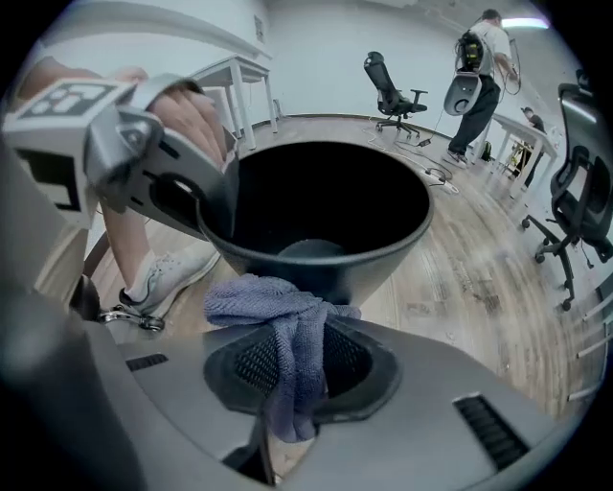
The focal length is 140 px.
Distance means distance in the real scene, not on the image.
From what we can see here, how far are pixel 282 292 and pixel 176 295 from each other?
1.360 ft

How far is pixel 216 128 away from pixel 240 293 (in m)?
0.14

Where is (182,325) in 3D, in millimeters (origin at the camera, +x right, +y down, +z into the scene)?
(-292, 198, 259)

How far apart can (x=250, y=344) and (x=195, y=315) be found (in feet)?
1.12

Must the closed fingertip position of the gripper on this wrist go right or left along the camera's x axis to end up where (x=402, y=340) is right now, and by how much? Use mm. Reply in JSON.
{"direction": "right", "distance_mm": 55}

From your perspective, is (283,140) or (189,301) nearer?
(189,301)

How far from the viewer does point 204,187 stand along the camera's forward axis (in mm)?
94

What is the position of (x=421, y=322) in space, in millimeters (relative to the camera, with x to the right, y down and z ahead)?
(254, 172, 238)

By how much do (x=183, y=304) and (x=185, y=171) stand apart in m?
0.38

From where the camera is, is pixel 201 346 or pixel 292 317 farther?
pixel 292 317

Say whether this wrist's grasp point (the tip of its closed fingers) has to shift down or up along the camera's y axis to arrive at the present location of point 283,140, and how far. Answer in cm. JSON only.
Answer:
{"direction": "up", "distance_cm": 104.2}

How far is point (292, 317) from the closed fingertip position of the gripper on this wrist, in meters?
0.02

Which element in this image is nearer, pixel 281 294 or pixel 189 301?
pixel 281 294

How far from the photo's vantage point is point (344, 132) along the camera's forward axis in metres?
1.38

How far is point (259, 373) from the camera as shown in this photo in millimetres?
60

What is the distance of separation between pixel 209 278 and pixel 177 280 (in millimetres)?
82

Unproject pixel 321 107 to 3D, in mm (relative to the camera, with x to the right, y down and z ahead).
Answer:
(385, -3006, 2524)

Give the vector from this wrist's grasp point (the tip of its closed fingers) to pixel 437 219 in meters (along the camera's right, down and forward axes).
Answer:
(0.520, -0.145, 0.333)

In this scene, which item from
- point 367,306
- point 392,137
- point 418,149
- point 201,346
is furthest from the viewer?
point 392,137

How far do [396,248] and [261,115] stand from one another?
10.736ft

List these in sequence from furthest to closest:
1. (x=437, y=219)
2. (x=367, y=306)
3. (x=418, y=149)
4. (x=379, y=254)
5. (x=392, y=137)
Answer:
(x=392, y=137) > (x=418, y=149) > (x=437, y=219) > (x=367, y=306) > (x=379, y=254)

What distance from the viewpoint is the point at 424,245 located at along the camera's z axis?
36.8cm

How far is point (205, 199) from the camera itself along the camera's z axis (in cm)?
10.3

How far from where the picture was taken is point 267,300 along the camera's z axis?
0.273ft

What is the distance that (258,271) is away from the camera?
0.271ft

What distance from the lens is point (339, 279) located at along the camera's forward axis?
0.09 meters

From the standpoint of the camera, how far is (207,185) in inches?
3.69
